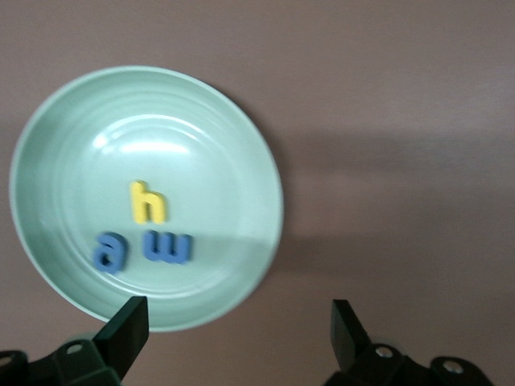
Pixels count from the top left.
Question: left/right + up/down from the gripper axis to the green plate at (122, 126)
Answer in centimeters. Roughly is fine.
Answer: It's 9cm to the left and 11cm up in the gripper's frame.

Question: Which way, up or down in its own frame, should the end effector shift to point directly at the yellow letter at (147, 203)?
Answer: Go up.

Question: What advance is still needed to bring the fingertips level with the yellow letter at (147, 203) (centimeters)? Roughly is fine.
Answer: Approximately 9cm.

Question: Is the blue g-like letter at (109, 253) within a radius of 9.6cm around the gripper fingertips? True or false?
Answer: False

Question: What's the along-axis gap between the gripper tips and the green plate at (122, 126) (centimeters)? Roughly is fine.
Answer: 8cm forward.

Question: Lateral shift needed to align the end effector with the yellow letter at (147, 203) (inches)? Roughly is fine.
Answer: Estimate: 3in to the left.

